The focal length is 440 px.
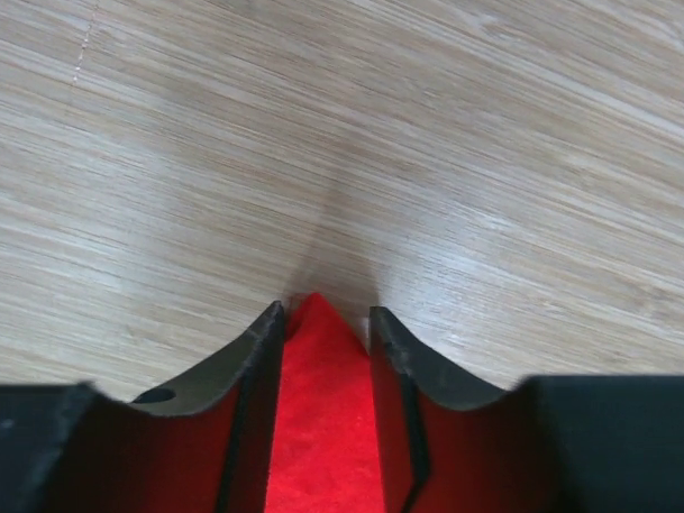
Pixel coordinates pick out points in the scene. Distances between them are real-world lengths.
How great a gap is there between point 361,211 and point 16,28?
0.109 metres

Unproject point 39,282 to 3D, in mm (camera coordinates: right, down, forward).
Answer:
(-101, 9, 145)

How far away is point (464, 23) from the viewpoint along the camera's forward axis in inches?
4.92

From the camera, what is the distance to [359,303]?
15.5 cm

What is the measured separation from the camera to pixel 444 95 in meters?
0.132

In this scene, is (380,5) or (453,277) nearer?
(380,5)

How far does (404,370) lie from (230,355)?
3.8 centimetres

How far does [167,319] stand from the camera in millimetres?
153

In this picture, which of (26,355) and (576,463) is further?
(26,355)

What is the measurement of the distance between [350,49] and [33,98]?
93 mm

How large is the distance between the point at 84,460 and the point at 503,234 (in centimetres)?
13.8

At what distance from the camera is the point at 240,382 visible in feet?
0.268

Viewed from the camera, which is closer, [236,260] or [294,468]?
[236,260]

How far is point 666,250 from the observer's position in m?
0.153

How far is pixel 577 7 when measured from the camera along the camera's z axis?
4.92 inches

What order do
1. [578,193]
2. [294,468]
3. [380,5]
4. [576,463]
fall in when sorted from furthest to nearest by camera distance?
[294,468], [578,193], [380,5], [576,463]

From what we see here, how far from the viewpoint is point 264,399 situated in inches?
3.99

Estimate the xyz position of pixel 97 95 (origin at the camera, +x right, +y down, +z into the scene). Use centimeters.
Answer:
(-7.1, -4.6, 12.6)

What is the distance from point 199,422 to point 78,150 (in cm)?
11.4

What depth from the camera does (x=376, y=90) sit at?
130mm

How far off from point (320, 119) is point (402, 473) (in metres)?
0.097

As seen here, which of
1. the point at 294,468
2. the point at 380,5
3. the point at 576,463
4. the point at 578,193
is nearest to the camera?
the point at 576,463

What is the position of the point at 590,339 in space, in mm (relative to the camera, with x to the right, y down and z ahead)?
(93, 31, 165)
